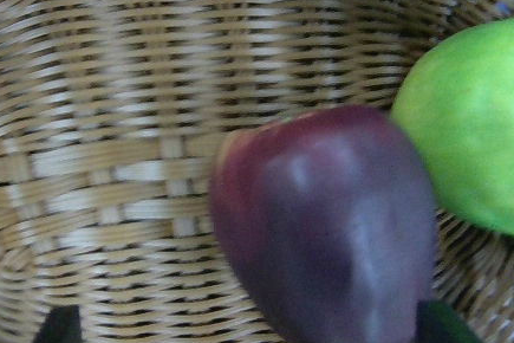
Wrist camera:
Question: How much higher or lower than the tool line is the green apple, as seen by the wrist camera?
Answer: 5.9 cm up

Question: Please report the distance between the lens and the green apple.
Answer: 18.5 cm

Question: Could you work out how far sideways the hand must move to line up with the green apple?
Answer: 8.3 cm to the right

